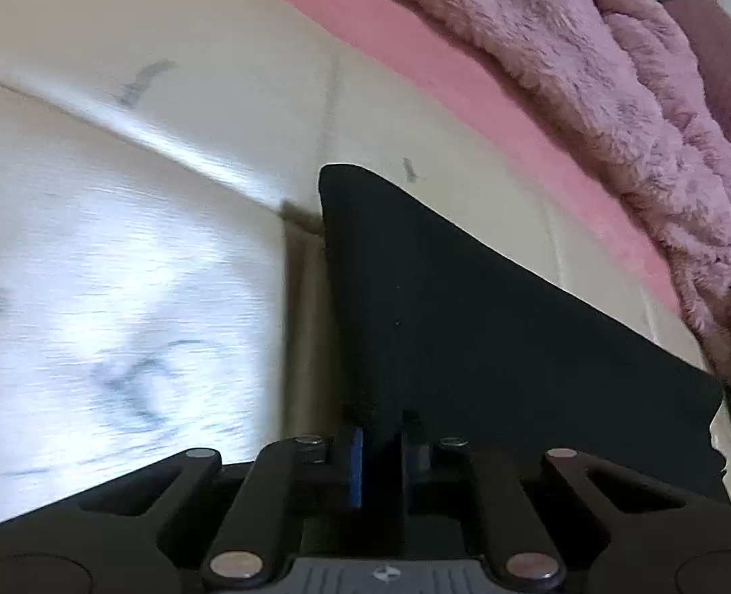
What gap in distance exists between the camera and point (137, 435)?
13.1 centimetres

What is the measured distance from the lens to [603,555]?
0.057 metres

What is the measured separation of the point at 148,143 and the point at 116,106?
0.068 feet

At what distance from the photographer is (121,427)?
12.9 cm

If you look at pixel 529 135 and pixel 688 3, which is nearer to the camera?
pixel 529 135

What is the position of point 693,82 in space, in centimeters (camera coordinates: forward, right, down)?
(97.8, 81.7, -54.2)

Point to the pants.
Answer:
(486, 315)

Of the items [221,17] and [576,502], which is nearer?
[576,502]

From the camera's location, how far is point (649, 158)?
47.2 centimetres

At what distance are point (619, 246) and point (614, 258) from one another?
0.206 ft

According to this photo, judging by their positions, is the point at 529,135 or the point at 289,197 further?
the point at 529,135

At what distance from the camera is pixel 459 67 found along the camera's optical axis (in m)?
0.351

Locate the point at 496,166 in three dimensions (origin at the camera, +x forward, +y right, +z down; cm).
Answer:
(34.0, 9.3, -9.3)

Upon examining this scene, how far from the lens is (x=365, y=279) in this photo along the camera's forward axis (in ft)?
0.583

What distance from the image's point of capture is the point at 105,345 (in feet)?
0.441

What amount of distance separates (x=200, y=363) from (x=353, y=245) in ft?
0.227

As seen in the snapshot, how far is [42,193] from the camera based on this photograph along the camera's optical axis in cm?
13.5

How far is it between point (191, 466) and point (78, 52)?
167 millimetres
